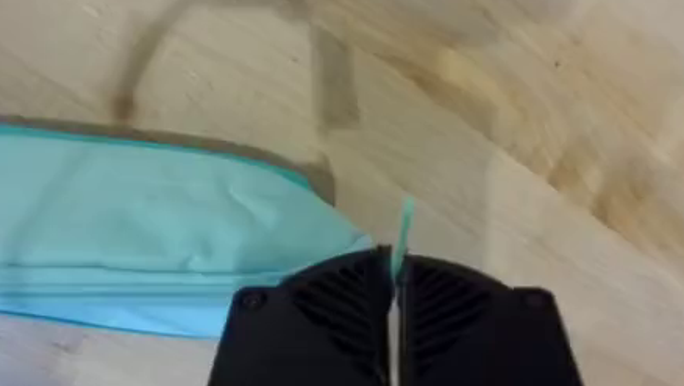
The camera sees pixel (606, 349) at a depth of 0.338 m.
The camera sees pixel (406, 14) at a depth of 0.269 m.
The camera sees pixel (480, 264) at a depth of 0.312 m.
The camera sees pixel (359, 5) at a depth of 0.266 m.
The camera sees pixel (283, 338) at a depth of 0.151 m.
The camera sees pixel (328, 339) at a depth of 0.151 m.
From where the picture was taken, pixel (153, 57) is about 0.264 m away.
